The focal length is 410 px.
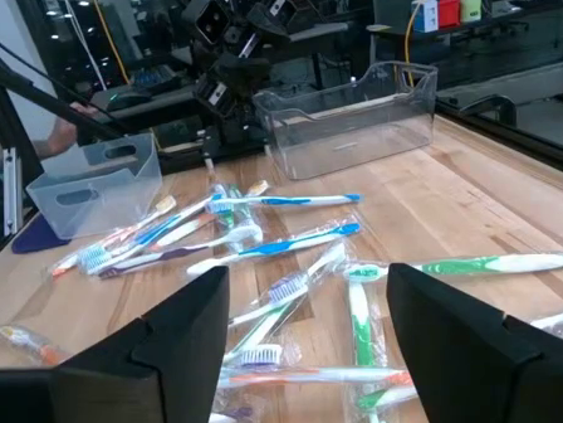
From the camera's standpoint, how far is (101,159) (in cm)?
70.6

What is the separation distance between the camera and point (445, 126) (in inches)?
26.68

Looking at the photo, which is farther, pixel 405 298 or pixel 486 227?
pixel 486 227

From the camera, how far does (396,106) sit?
574 millimetres

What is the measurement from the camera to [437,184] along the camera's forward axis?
0.498 m

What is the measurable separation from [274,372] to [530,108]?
11.548 ft

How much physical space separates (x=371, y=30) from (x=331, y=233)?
2.436m

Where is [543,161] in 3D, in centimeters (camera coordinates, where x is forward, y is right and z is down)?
(49.4, 31.7, -6.0)

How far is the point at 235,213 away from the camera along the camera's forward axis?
1.656 ft

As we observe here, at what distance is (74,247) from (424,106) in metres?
0.521

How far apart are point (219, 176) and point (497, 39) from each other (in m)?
4.024

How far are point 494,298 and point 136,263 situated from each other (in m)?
0.357

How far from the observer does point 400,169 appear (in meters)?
0.558

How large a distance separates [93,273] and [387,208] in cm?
34.3

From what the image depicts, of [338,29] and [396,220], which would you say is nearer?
[396,220]

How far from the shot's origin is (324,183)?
0.568 m

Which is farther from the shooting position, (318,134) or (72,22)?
(72,22)

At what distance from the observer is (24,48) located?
2903mm

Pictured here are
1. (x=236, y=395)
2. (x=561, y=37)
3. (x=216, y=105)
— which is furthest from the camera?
(x=561, y=37)

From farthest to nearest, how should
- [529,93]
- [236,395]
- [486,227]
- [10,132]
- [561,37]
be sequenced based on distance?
[561,37], [529,93], [10,132], [486,227], [236,395]

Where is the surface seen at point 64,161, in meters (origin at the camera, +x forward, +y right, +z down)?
(0.652, -0.351, -0.080)

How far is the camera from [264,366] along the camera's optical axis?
0.288m

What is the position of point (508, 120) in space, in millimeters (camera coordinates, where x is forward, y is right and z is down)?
(630, 350, -141)
